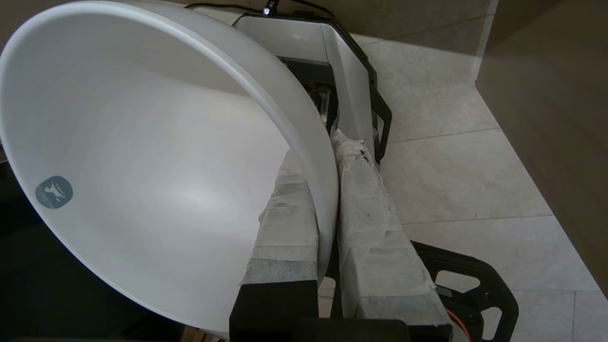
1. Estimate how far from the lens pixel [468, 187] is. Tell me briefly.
Maybe 118 cm.
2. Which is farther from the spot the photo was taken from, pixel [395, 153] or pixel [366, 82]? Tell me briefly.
That's pixel [395, 153].
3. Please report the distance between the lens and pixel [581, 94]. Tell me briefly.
The depth is 43 cm.
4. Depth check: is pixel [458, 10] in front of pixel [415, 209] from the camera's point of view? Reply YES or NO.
YES
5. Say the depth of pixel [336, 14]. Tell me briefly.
Approximately 103 cm.
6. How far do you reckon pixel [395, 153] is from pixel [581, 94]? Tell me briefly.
Close to 77 cm.
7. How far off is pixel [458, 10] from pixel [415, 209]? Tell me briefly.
About 68 cm apart.
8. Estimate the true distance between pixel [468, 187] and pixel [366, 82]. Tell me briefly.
Estimated: 58 cm.
